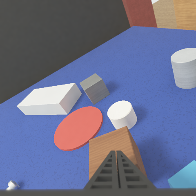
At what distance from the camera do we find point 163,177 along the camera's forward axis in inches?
5.98

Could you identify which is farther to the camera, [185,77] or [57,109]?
[57,109]

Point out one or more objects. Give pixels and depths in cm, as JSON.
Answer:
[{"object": "cube", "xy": [114, 143], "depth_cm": 15.4}, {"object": "coaster", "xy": [78, 128], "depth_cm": 26.2}, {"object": "cylinder", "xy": [122, 114], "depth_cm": 20.6}, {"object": "block", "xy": [190, 177], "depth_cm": 11.7}]

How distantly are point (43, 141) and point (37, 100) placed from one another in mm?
103

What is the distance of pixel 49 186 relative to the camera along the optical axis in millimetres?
206

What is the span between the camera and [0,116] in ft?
1.535

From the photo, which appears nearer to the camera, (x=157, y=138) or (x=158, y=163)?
(x=158, y=163)

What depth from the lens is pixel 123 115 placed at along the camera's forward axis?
204 millimetres

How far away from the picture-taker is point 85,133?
0.245m

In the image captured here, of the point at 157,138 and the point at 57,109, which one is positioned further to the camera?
the point at 57,109

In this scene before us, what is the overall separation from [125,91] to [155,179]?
16.5 centimetres

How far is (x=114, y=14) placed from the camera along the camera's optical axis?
0.594 meters

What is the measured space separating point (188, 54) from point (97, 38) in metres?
0.453

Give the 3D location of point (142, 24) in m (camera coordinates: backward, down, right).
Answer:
(-2.576, -1.217, 0.742)

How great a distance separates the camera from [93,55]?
52.0 centimetres

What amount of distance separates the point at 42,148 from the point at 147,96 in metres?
0.195

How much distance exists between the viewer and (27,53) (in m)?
0.556

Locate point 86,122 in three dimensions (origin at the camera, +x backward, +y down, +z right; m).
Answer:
(-0.267, 0.040, -0.019)
